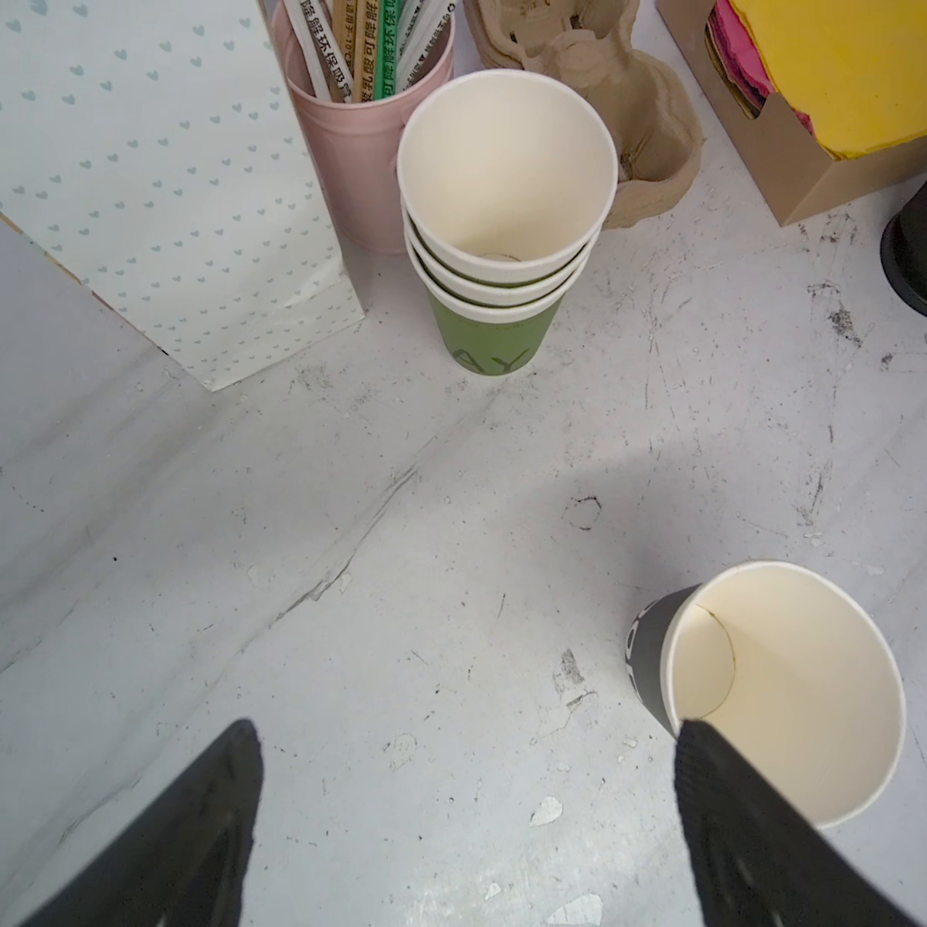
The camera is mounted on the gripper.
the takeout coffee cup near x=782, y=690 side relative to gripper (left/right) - right
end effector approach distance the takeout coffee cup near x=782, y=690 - 11.6 centimetres
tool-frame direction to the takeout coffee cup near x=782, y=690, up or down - down
